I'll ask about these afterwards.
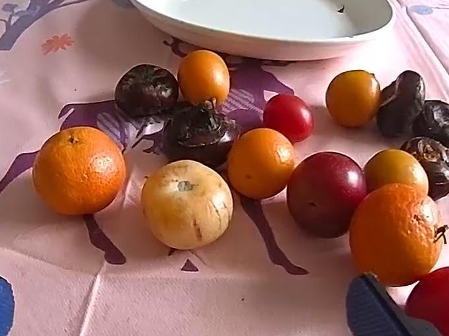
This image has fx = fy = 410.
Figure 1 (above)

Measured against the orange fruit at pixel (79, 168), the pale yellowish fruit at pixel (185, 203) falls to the right in the image.
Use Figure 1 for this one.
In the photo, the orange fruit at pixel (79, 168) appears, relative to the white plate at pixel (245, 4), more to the left.
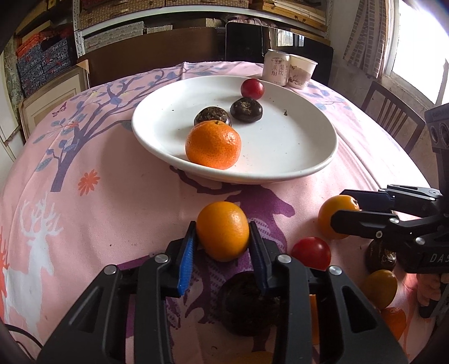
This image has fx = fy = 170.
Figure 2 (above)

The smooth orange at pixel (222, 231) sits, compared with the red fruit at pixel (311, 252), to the left in the photo.
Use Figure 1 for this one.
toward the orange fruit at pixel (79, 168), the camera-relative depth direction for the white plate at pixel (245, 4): closer
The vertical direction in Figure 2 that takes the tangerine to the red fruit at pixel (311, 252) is down.
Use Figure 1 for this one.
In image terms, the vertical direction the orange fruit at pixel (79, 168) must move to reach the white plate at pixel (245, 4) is up.
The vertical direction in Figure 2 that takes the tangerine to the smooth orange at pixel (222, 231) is down.
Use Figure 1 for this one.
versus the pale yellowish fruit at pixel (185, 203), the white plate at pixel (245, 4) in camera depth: farther
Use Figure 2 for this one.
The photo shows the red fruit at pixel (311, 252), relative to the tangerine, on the right.
